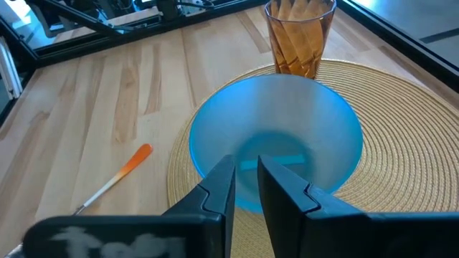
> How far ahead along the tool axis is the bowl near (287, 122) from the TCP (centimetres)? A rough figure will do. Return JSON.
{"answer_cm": 20}
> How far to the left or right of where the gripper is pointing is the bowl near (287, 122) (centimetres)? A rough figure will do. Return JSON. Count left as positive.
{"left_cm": -7}
